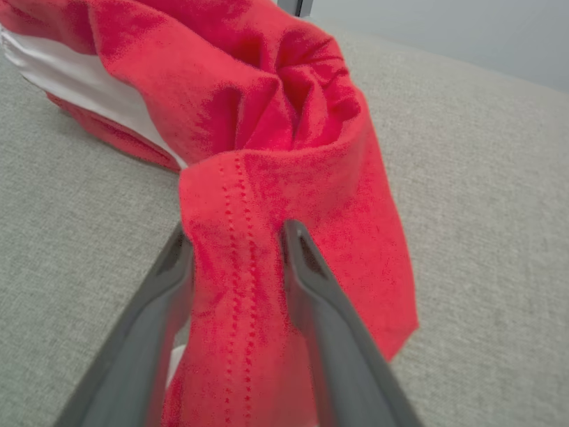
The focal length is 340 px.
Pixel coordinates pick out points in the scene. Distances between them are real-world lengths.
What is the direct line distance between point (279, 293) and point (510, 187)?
About 17.7 cm apart.
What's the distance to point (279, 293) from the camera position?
Somewhere near 10.0 cm.
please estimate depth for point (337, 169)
It's 11.5 cm away.
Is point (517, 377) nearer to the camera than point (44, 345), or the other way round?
That would be point (44, 345).
